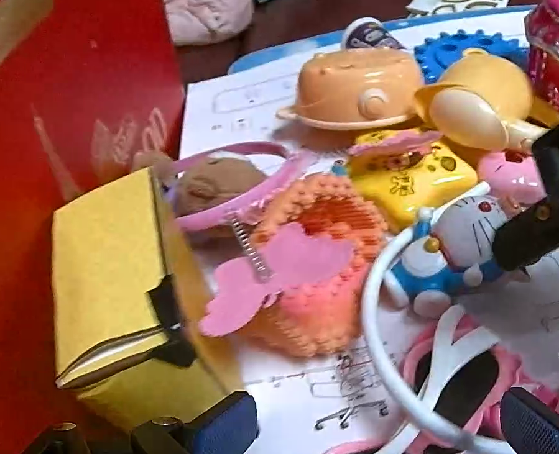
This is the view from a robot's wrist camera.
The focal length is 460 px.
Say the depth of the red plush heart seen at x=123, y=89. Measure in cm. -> not in this picture
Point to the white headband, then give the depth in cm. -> x=372, y=325, 21.8 centimeters
